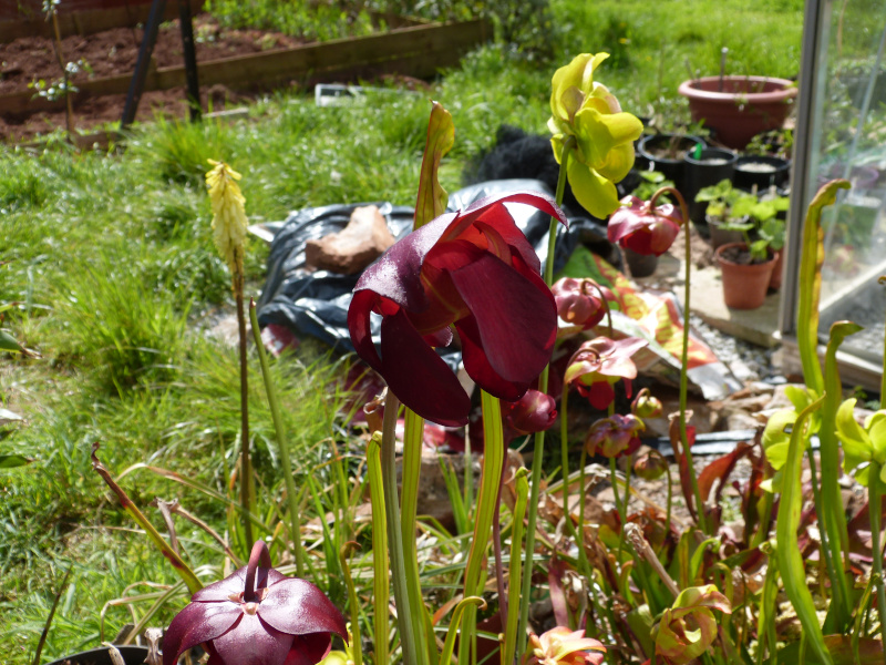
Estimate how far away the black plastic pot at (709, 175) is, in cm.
318.7
